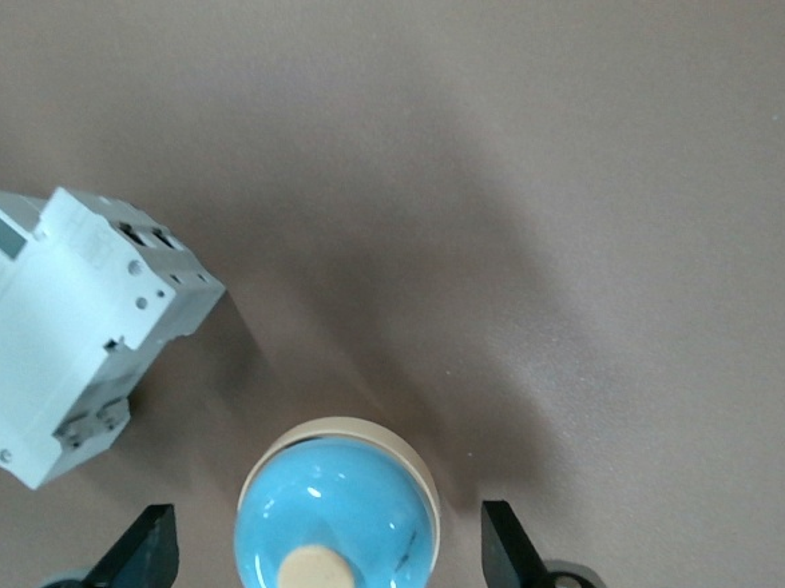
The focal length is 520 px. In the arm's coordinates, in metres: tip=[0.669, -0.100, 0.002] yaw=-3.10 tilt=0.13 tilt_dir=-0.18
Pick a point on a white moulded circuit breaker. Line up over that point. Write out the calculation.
White moulded circuit breaker: at (60, 294)
Going straight down, the gripper lands at: (328, 511)
Error right in the image ~ -0.066 m
Error up in the image ~ 0.071 m
Image right, in the arm's axes = (cos(yaw), sin(yaw)) = (cos(-3.10), sin(-3.10)) = (-0.999, -0.042)
Image up, in the arm's axes = (-sin(yaw), cos(yaw)) = (0.042, -0.999)
Move = error right * image right + error up * image up = -0.066 * (-0.999, -0.042) + 0.071 * (0.042, -0.999) = (0.069, -0.068) m
Target = tip + move = (0.669, -0.100) + (0.069, -0.068) = (0.738, -0.168) m
Distance to move = sqrt(0.069**2 + (-0.068)**2) = 0.097 m
Already lined up (within 0.02 m)? 0.097 >= 0.02, so no
